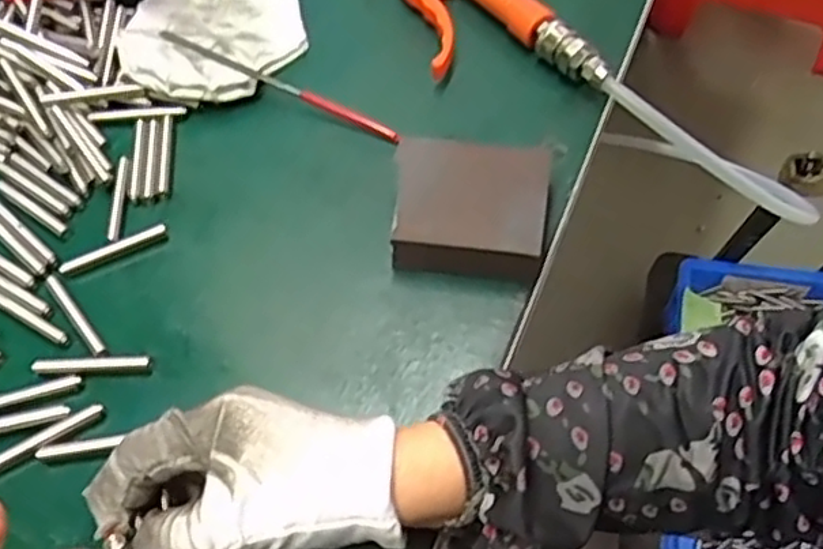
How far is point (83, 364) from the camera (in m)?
0.391
